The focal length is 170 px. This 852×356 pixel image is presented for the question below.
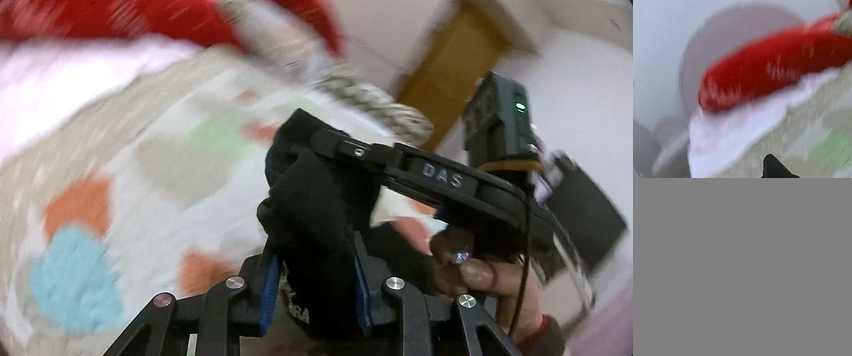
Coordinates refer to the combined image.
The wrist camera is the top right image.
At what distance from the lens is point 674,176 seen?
135.0 centimetres

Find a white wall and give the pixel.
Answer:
(674, 1)

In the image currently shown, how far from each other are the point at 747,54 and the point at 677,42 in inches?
38.19

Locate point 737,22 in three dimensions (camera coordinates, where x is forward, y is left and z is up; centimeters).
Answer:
(156.0, 8.3, 64.0)

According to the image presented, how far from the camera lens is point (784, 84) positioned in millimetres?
699

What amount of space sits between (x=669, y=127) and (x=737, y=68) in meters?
1.051

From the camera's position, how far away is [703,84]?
85.9 cm

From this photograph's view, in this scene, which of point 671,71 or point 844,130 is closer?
point 844,130

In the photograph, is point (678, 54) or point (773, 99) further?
point (678, 54)

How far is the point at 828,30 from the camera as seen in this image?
59.8 centimetres

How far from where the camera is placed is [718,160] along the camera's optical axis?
459mm

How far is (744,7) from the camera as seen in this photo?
1.579 meters

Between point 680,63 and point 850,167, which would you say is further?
point 680,63

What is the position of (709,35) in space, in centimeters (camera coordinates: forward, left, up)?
(150.6, 31.8, 50.1)

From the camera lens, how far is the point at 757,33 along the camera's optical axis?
1610 millimetres

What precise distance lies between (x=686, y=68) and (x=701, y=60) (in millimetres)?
145

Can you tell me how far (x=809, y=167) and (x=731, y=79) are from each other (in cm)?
58.6

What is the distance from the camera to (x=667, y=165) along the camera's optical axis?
1.331 m
